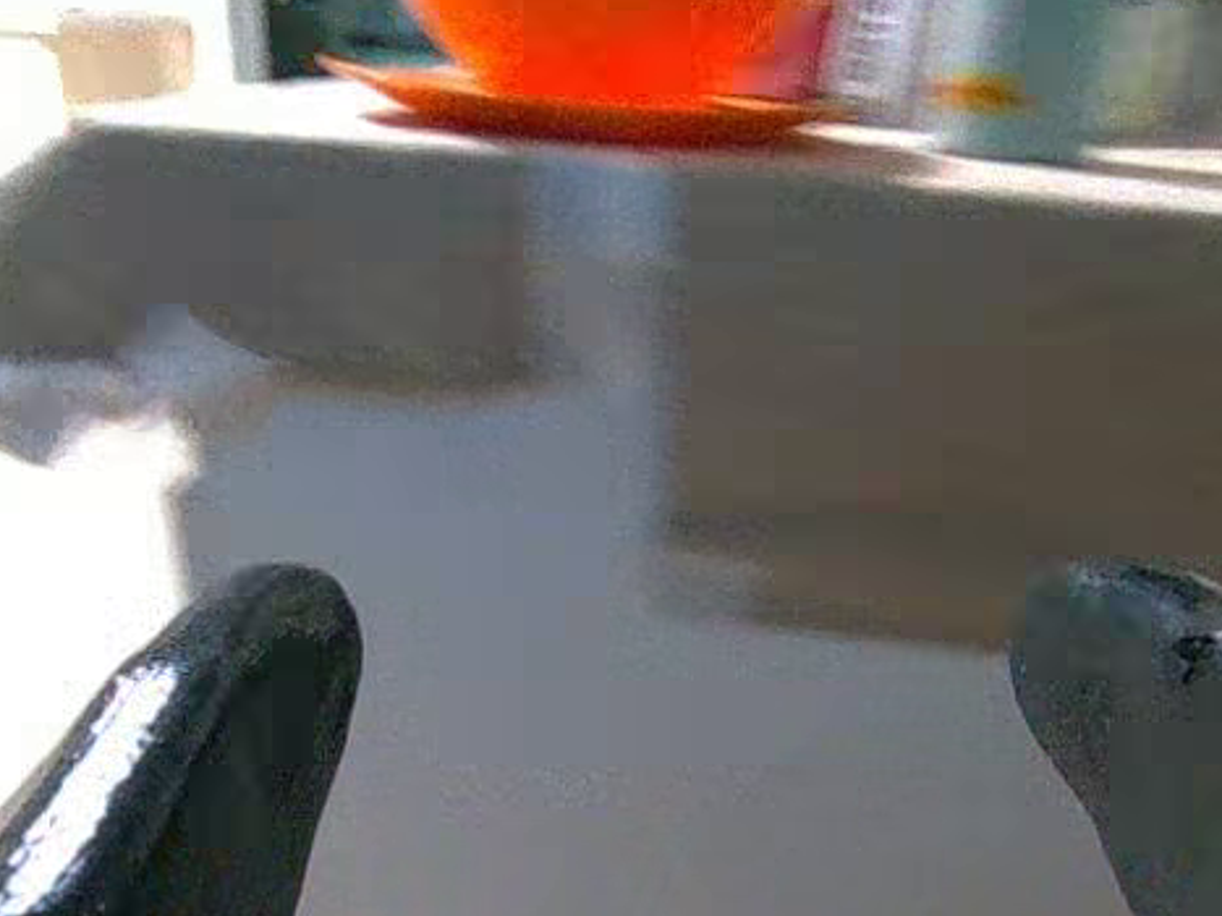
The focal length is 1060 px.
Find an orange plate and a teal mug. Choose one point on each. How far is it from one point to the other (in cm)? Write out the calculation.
Orange plate: at (440, 95), depth ≈ 40.7 cm
Teal mug: at (1021, 45), depth ≈ 44.4 cm
Offset across the image ≈ 24.0 cm
Depth offset = 44.4 − 40.7 = 3.7 cm
Total distance = √(offset across the image² + depth offset²) = √(24.0² + 3.7²) = 24.3 cm
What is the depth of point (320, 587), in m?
0.095
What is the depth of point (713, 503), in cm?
43.0
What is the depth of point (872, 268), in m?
0.374
